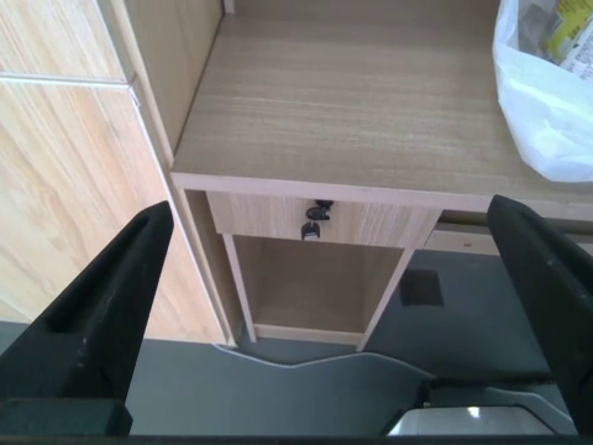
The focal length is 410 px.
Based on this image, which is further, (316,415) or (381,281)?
(316,415)

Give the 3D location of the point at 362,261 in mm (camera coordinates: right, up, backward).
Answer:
(172, -102, -1055)

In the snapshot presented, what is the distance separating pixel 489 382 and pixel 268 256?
652 millimetres

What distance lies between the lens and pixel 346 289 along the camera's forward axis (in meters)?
1.025

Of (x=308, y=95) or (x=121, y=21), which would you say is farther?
(x=308, y=95)

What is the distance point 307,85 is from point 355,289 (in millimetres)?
617

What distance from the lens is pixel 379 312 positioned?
81.1cm

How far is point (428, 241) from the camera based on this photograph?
1.825 ft

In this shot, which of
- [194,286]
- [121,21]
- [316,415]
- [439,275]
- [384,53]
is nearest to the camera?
[121,21]

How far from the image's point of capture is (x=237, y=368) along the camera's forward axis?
1.042 meters

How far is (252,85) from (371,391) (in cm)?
81.5

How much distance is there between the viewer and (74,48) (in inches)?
12.99

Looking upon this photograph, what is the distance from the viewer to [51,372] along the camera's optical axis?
73 mm

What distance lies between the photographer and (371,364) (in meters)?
1.057

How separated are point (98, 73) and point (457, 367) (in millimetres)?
1052

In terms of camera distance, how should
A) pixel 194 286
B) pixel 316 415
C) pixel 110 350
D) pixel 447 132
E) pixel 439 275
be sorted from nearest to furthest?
pixel 110 350 → pixel 447 132 → pixel 194 286 → pixel 316 415 → pixel 439 275

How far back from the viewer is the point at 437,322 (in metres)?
1.121

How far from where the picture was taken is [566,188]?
0.454 metres

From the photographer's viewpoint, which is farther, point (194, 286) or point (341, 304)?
point (341, 304)

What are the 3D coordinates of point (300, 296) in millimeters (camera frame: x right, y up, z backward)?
(12, -185, -1013)

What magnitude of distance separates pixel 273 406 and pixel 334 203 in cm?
70.5

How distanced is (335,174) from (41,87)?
0.972 feet

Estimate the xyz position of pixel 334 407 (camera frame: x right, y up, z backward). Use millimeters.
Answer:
(94, -458, -998)
